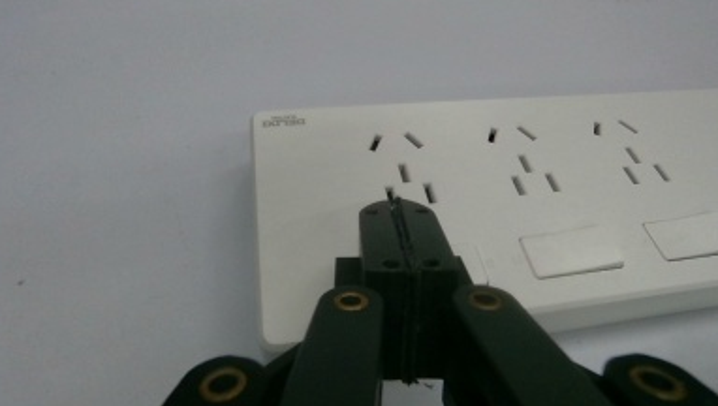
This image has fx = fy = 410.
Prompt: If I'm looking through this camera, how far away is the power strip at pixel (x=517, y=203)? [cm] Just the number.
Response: 13.5

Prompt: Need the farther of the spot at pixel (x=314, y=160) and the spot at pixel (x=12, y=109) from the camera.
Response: spot at pixel (x=12, y=109)

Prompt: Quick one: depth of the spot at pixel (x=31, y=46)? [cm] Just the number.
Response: 19.4

